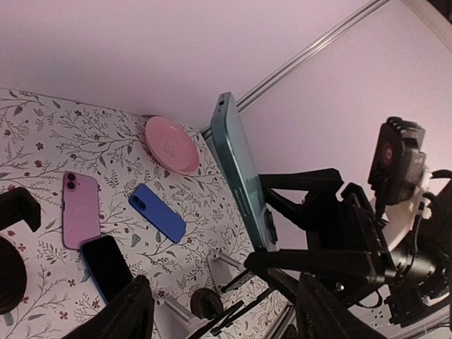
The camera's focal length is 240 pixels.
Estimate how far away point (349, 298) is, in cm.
12.1
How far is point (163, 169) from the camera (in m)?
0.618
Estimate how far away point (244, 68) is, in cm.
70.4
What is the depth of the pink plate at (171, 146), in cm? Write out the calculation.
Real size ≈ 19.4 cm
Opposite edges: (148, 120), (193, 171)
Apparent size = √((193 − 148)² + (171 − 120)²) = 68 px
Distance from the camera = focal length × real size / apparent size = 240 × 19.4 / 68 = 68.5 cm
